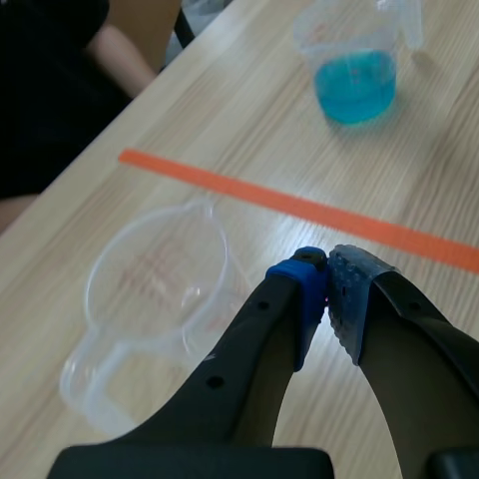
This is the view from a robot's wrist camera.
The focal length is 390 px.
Asked which side of the blue liquid the measuring cup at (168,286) is on, which answer would be the truth, right or left?
=> left
Seen from the camera, does reaching the measuring cup from its right put the hand between the blue liquid and the measuring cup?
=> yes
